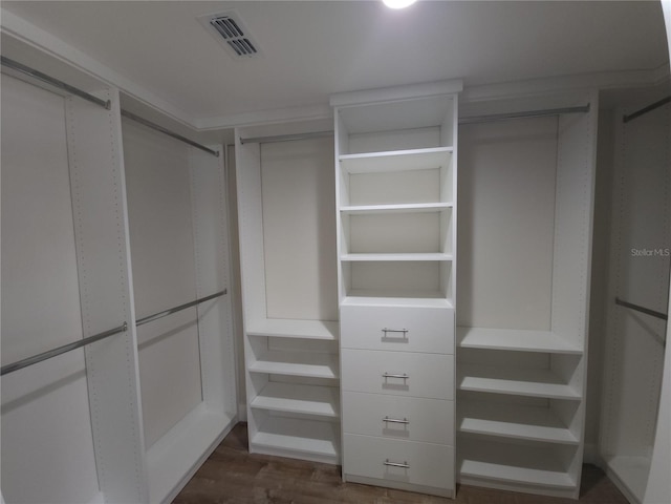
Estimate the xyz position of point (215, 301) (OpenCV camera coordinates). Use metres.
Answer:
(-1.02, 0.42, 2.32)

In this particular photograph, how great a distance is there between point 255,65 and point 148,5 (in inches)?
18.0

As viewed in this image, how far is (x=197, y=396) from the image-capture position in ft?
7.55

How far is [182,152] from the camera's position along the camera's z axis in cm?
216

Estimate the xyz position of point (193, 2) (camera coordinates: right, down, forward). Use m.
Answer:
(-0.50, -0.87, 0.96)

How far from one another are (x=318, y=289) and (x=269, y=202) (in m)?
0.79

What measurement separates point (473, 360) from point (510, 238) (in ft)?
2.91

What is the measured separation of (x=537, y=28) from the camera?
1110 millimetres

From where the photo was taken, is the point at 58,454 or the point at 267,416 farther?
the point at 267,416

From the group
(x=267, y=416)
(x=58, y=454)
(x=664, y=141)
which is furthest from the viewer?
(x=267, y=416)

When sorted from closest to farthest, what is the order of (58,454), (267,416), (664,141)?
(58,454)
(664,141)
(267,416)

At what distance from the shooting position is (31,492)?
1240 millimetres

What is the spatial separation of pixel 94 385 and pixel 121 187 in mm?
1081

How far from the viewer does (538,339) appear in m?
1.70

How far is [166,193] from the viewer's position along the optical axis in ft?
6.54

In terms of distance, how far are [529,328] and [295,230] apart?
1.79 metres

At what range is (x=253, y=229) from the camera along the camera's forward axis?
6.79 ft

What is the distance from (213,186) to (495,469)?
2797 mm

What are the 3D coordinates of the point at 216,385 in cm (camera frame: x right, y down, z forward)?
(-102, 114, 235)

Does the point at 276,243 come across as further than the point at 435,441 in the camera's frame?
Yes

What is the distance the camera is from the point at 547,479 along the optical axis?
5.34 feet

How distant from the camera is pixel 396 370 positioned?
1.62m

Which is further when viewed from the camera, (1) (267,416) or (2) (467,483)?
(1) (267,416)
